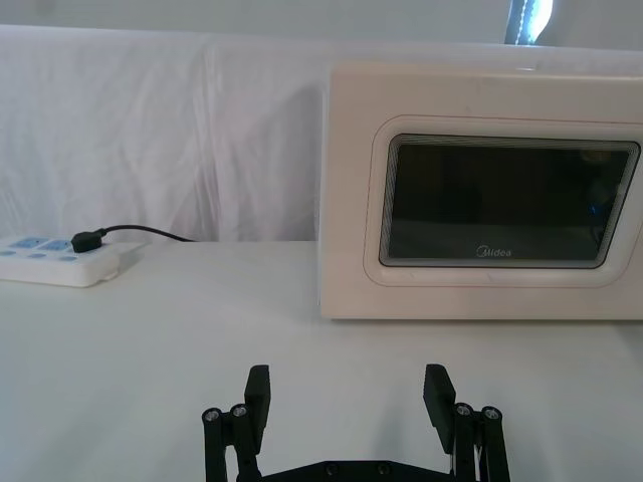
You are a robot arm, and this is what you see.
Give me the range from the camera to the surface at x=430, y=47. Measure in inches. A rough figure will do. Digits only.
24

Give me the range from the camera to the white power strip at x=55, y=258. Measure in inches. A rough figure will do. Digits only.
19

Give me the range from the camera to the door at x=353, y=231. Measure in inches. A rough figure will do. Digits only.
14

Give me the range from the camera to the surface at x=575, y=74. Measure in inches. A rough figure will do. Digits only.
13

